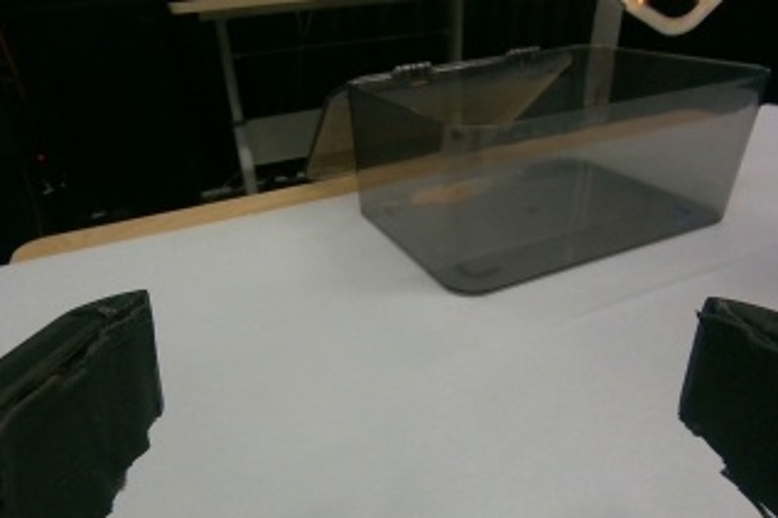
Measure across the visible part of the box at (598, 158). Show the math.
Physical size ≈ 25.5 cm
Edges: (360, 191), (747, 139)
Apparent size = √((747 − 360)² + (191 − 139)²) = 390 px
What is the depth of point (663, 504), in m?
0.19
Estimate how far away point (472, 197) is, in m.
0.28
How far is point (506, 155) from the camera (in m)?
0.27
